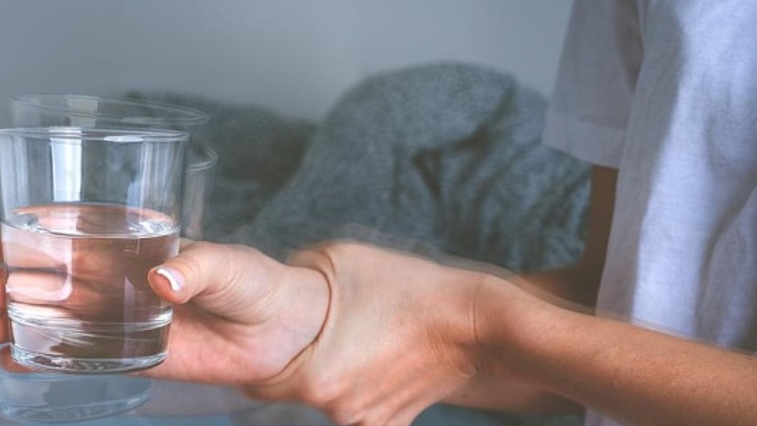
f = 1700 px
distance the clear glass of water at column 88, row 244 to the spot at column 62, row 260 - 1.3 centimetres
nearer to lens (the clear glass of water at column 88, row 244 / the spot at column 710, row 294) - the clear glass of water at column 88, row 244
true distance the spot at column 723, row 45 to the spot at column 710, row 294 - 12.6 centimetres
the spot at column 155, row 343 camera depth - 75.2 centimetres
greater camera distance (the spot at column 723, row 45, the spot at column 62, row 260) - the spot at column 723, row 45
